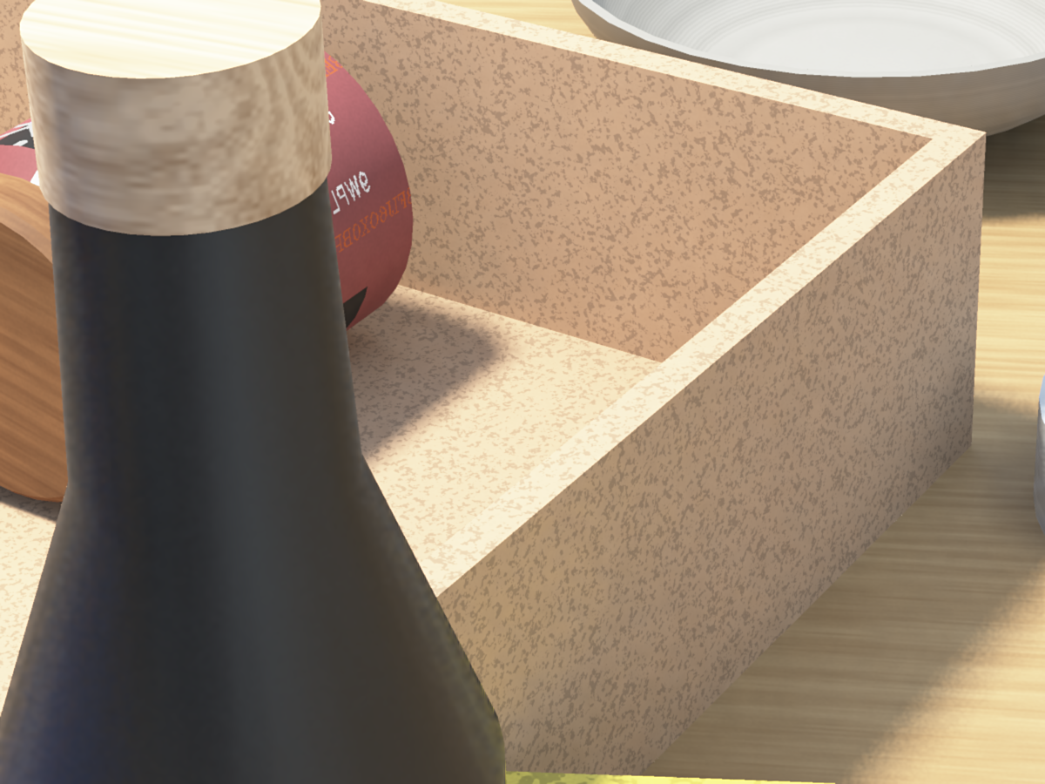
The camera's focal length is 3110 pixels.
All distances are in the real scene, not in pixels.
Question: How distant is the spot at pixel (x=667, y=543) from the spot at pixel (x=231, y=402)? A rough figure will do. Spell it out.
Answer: twenty-five centimetres

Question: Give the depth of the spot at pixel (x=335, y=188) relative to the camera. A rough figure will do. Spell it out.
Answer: sixty-six centimetres

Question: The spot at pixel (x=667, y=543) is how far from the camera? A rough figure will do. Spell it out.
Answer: fifty-six centimetres

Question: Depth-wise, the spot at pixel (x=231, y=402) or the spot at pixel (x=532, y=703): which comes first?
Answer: the spot at pixel (x=231, y=402)

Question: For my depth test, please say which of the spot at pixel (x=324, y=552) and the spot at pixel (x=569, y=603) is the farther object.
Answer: the spot at pixel (x=569, y=603)

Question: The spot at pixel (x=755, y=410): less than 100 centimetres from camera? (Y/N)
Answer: Y

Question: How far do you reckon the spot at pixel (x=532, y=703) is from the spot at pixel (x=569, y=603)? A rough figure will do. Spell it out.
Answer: two centimetres

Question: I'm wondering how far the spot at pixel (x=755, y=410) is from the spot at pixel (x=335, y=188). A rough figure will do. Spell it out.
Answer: thirteen centimetres

